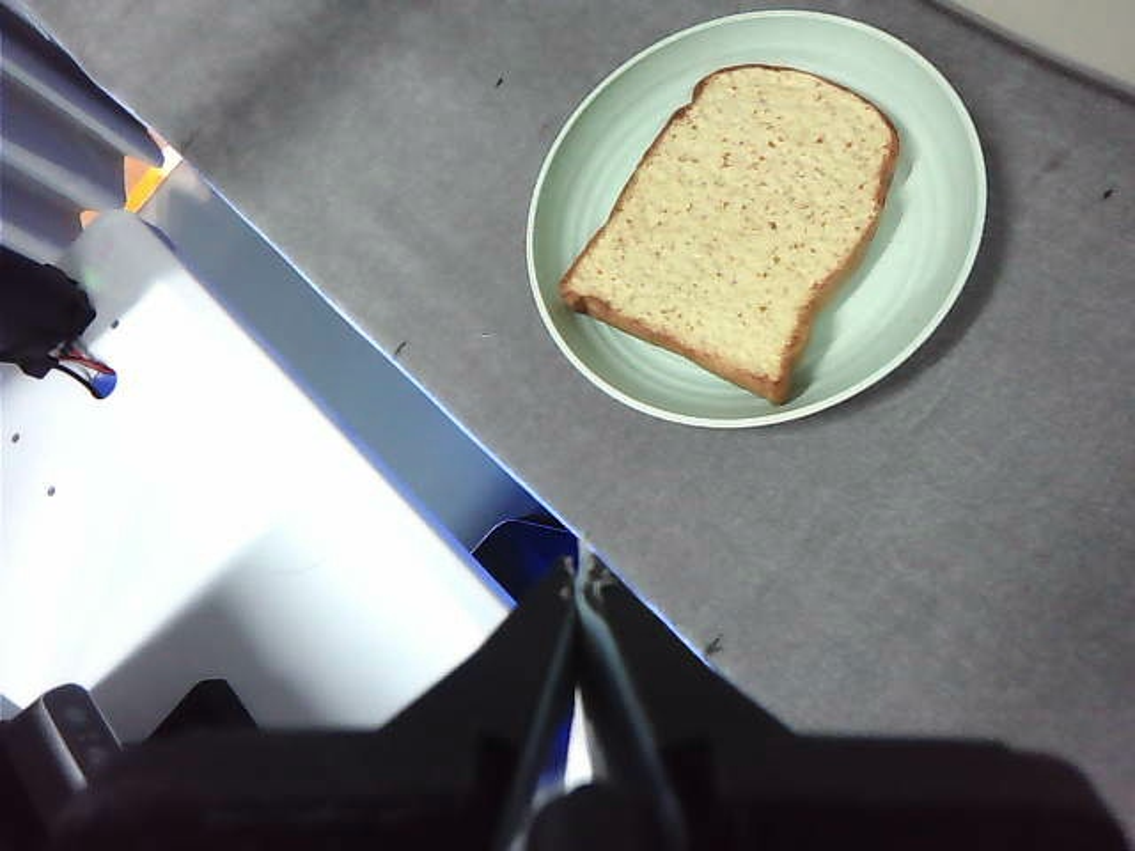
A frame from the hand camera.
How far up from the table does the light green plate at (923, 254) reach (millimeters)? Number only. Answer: 26
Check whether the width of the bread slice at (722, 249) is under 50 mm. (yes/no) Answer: No
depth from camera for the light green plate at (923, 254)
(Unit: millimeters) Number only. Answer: 345
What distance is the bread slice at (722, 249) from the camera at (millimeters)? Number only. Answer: 359
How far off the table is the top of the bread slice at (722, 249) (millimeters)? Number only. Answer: 26
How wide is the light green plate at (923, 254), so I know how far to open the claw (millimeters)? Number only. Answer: 199
